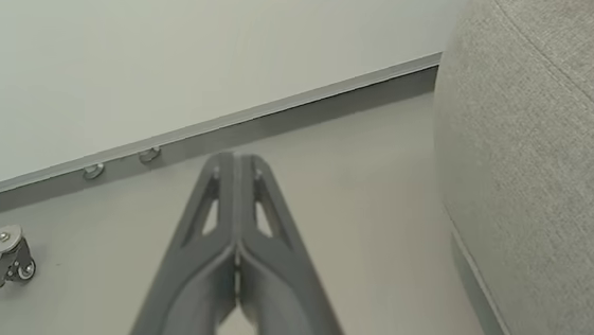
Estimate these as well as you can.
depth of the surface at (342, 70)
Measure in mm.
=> 731 millimeters
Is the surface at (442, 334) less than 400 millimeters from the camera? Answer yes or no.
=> no
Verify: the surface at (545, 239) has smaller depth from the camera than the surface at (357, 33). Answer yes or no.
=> yes
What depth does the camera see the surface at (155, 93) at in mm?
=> 709 millimeters
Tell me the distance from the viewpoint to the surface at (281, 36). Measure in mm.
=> 678 millimeters
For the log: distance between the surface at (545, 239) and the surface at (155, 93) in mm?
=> 544 millimeters
